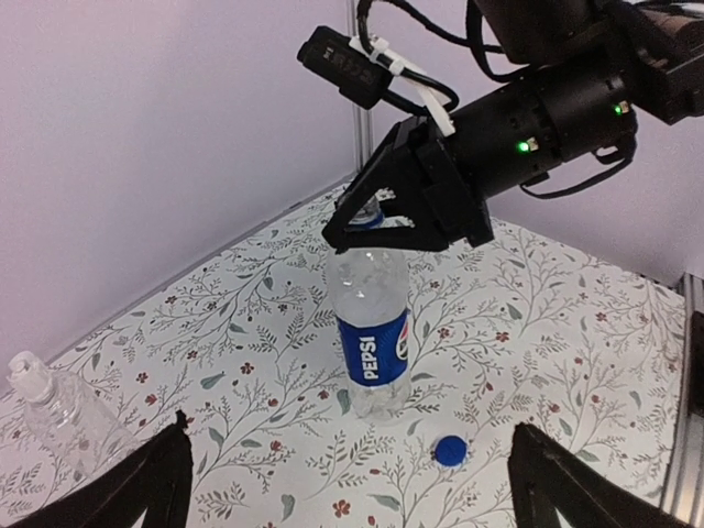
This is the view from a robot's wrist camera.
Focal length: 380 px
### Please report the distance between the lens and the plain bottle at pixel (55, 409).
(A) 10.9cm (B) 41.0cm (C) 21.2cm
(C) 21.2cm

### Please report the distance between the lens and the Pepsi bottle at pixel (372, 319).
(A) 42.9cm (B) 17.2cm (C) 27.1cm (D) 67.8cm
(C) 27.1cm

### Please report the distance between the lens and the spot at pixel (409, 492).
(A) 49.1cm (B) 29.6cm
(B) 29.6cm

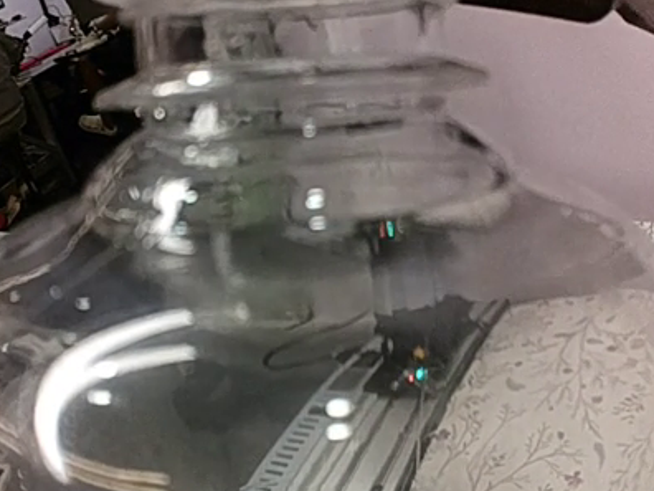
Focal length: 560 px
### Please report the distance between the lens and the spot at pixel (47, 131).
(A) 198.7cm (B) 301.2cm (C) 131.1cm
(B) 301.2cm

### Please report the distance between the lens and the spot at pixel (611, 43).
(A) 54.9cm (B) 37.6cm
(A) 54.9cm

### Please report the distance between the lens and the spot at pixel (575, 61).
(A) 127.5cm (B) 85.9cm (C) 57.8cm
(C) 57.8cm

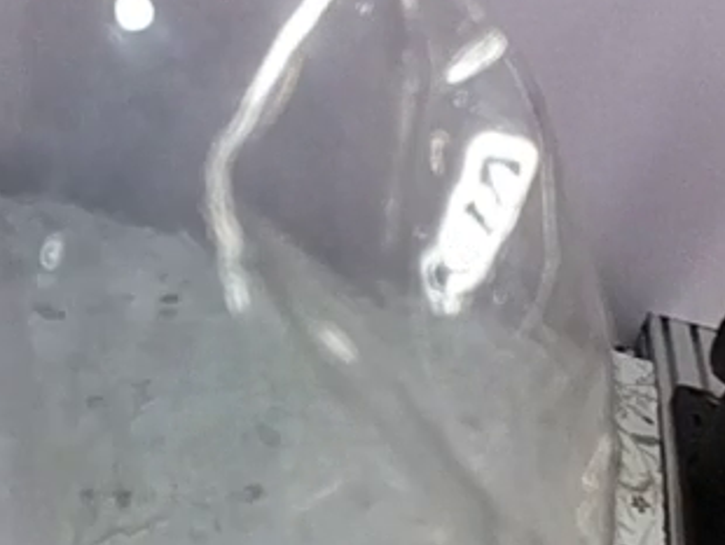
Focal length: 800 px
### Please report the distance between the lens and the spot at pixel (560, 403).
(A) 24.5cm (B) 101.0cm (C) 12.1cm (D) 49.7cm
(D) 49.7cm

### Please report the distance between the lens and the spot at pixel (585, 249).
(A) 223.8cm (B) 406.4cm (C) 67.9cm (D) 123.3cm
(C) 67.9cm

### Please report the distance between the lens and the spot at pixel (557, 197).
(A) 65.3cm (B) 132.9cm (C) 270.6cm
(A) 65.3cm

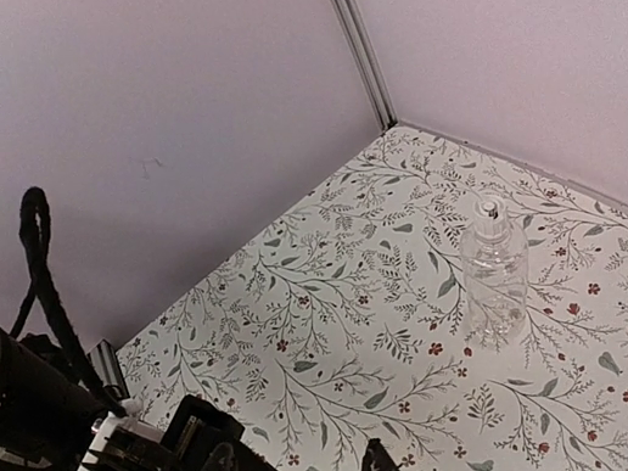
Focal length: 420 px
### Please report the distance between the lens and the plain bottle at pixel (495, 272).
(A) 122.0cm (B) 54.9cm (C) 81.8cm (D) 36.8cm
(D) 36.8cm

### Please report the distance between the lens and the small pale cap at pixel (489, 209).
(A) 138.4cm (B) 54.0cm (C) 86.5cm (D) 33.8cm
(D) 33.8cm

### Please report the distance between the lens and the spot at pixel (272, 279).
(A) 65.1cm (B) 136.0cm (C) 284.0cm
(A) 65.1cm

